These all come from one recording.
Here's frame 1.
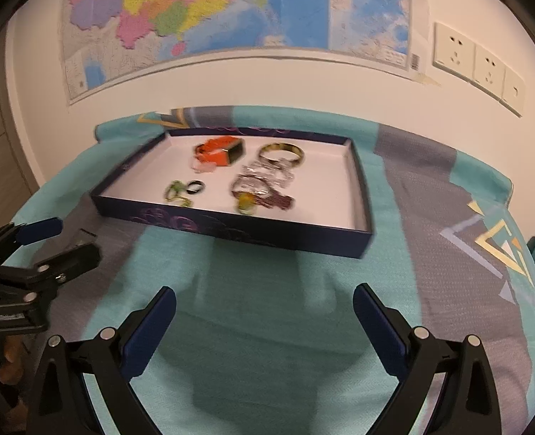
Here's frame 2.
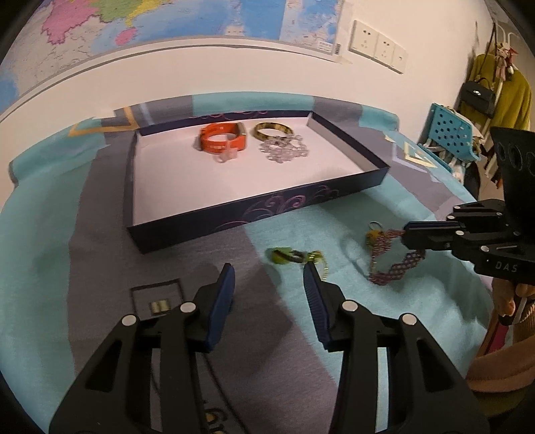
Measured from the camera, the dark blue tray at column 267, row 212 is 18 centimeters away.
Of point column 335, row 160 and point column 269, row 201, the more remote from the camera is point column 335, row 160.
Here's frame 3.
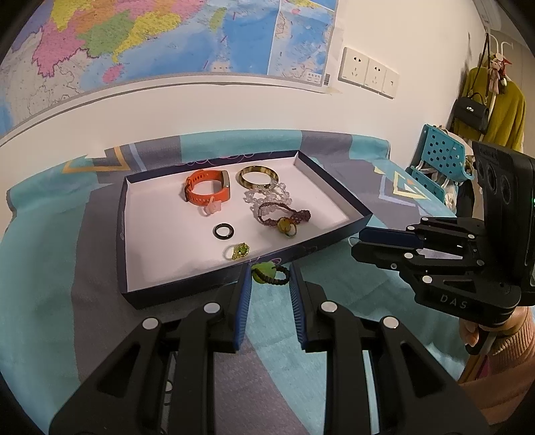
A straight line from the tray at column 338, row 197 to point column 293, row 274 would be 22 centimeters long.
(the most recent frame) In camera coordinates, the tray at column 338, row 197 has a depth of 30 centimeters.
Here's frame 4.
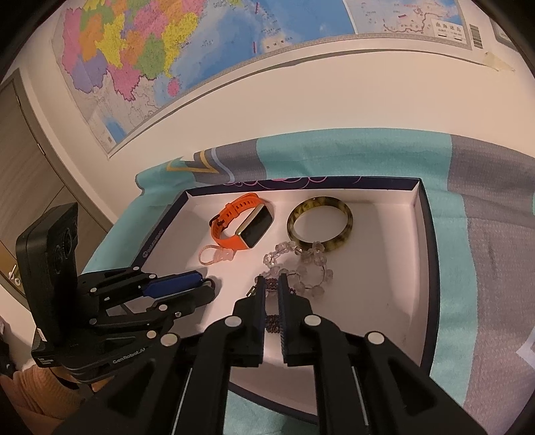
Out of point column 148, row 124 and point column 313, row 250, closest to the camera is point column 313, row 250.
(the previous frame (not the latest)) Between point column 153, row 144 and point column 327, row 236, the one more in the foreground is point column 327, row 236.
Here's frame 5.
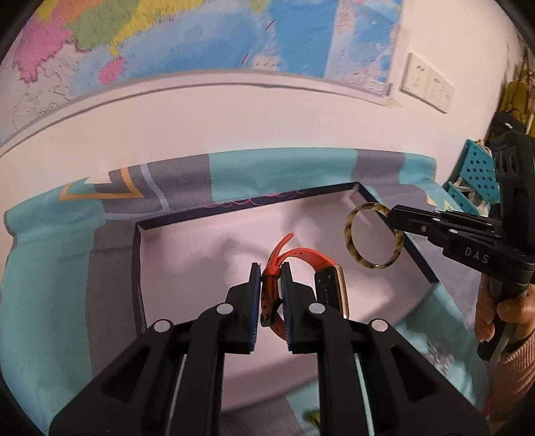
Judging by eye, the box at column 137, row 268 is 16 centimeters from the camera.
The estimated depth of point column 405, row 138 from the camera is 37 centimeters.
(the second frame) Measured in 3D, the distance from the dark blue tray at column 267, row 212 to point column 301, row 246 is 4 centimeters.
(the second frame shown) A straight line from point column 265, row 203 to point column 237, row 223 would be 3 centimeters long.
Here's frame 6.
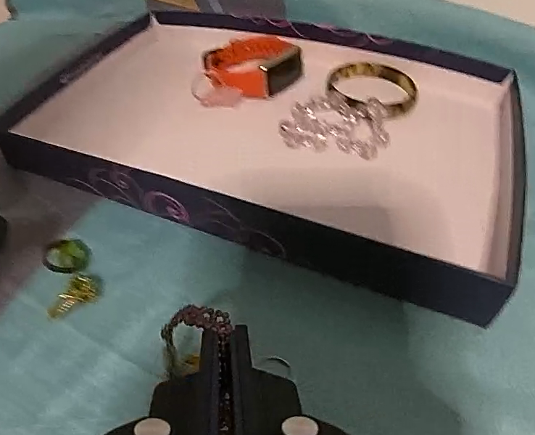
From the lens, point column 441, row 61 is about 28 centimeters away.
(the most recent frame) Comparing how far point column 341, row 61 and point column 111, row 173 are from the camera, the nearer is point column 111, row 173.
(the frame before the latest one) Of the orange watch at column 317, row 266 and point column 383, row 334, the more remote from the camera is the orange watch at column 317, row 266.
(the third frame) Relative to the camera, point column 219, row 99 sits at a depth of 32 centimeters.
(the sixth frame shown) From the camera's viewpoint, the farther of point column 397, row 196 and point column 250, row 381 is point column 397, row 196.
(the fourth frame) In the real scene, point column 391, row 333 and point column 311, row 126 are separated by 24 centimeters, point to point.
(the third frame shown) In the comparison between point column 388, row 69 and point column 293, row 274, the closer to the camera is point column 293, row 274.
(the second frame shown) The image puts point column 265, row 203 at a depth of 17 centimeters.
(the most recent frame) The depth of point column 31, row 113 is 26 centimeters.
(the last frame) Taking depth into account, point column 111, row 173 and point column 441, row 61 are 23 centimeters apart.
